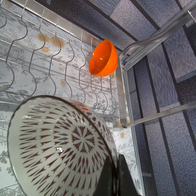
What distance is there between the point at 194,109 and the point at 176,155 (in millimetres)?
160

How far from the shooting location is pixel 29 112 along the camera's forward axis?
125 millimetres

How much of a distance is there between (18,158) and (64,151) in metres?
0.044

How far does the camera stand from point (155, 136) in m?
0.420

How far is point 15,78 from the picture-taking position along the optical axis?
0.287 m

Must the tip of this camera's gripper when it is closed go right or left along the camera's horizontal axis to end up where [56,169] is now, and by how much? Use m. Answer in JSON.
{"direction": "left", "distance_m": 0.061}

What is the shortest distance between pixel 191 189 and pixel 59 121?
43.9 cm

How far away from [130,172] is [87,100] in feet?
0.899

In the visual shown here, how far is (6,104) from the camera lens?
261mm

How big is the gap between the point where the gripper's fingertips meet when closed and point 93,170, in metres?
0.039

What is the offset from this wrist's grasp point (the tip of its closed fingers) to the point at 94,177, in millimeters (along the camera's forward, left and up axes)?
(22, 17, -26)

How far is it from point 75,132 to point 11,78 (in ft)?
0.771

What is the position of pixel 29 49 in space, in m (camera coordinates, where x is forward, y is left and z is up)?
(0.329, 0.181, 0.124)

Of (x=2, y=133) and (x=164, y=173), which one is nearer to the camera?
(x=2, y=133)

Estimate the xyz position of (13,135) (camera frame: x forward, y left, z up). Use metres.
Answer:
(0.125, 0.084, -0.036)

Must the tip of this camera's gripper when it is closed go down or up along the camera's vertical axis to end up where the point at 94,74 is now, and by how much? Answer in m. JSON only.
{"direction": "up", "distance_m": 0.121}

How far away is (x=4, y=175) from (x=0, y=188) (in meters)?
0.017

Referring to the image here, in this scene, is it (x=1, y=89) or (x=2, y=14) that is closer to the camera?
(x=1, y=89)

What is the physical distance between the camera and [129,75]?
613 millimetres

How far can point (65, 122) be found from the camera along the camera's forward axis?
13.7 centimetres

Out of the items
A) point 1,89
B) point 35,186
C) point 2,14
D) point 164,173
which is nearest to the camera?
point 35,186

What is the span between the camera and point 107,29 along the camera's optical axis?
0.458m

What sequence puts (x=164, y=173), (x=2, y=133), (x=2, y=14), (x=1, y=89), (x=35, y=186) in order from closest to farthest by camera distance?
(x=35, y=186)
(x=2, y=133)
(x=1, y=89)
(x=2, y=14)
(x=164, y=173)

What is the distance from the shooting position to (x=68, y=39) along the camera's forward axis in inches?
16.40

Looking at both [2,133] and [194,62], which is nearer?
[2,133]

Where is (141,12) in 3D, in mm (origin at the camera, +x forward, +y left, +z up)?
(395, -165, 300)

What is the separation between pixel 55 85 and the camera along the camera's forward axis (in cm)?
33.2
